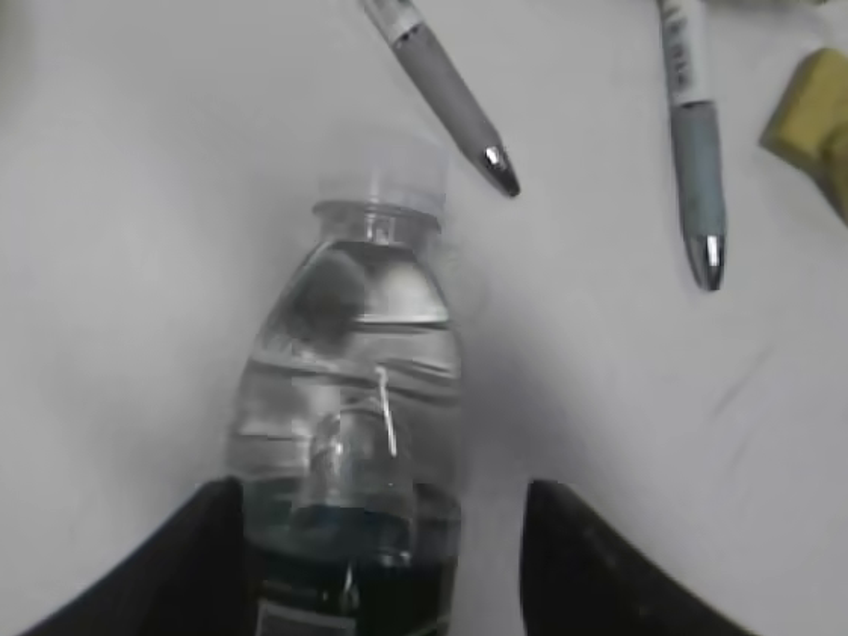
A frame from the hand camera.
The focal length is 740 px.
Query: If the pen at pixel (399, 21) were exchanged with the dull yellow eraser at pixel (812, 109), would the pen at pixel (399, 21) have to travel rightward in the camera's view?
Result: yes
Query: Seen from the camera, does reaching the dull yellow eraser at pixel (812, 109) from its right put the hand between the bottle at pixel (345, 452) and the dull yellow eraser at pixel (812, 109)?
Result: no
